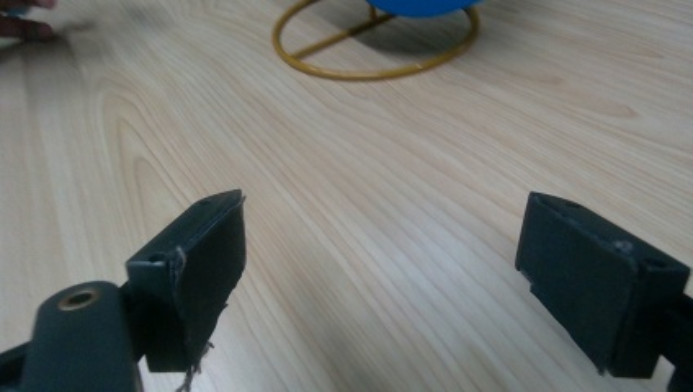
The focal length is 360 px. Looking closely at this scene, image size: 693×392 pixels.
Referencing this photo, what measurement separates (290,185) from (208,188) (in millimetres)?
43

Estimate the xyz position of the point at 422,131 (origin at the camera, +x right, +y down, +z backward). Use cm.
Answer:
(4.2, -3.5, -19.5)

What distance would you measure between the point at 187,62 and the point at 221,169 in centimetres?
13.2

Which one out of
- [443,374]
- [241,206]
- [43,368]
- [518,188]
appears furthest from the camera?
[518,188]

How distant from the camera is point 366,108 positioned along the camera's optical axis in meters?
0.213

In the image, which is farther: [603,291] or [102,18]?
[102,18]

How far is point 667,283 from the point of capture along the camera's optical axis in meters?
0.060

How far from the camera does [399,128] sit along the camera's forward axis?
0.652 ft

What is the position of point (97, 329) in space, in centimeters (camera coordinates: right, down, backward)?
(-3.7, 2.0, -5.3)

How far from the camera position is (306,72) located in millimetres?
245

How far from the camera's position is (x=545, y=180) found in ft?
0.540

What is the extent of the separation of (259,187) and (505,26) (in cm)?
21.6

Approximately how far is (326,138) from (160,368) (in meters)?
0.149

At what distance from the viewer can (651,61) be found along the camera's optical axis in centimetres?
21.4

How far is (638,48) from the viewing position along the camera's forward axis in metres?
0.225

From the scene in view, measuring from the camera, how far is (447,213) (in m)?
0.158

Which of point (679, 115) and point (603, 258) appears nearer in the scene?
point (603, 258)

